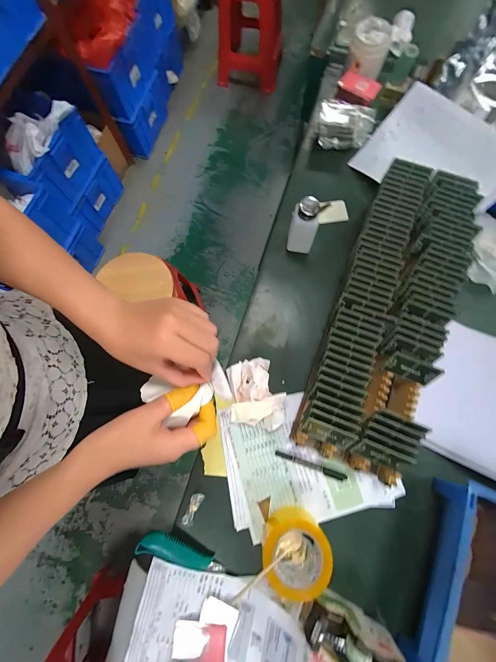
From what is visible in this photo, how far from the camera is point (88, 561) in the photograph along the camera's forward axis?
3.529 ft

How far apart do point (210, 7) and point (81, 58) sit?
4.316 ft

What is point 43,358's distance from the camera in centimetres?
34.9

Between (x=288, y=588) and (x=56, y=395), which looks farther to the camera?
(x=288, y=588)

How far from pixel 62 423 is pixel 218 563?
364 millimetres

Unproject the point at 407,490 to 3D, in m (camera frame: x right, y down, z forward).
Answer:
(0.304, 0.305, 0.484)

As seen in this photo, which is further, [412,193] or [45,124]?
[45,124]

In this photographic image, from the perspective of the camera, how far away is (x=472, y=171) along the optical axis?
55.9cm

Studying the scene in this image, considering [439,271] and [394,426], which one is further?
[439,271]

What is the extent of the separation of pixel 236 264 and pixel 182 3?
179.0cm

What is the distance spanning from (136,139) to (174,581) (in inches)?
77.65

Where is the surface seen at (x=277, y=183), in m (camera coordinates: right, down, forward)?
(0.178, -0.896, 1.537)

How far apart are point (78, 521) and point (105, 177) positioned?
1.65m

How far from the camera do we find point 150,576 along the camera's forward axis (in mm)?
443

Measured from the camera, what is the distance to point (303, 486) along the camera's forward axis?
0.47 m

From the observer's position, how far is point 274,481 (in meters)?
0.48

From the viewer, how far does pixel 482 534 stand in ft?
1.34

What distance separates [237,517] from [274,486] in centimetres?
8.7

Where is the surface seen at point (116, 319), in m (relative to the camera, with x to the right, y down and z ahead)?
(-0.126, -0.011, 0.244)

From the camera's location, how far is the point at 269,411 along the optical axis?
1.592 feet

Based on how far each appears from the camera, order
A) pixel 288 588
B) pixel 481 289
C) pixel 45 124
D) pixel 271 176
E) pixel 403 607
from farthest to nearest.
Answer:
pixel 271 176 → pixel 45 124 → pixel 481 289 → pixel 403 607 → pixel 288 588

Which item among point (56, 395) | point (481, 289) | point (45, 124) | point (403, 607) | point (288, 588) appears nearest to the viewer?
point (56, 395)

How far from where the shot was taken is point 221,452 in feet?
1.63
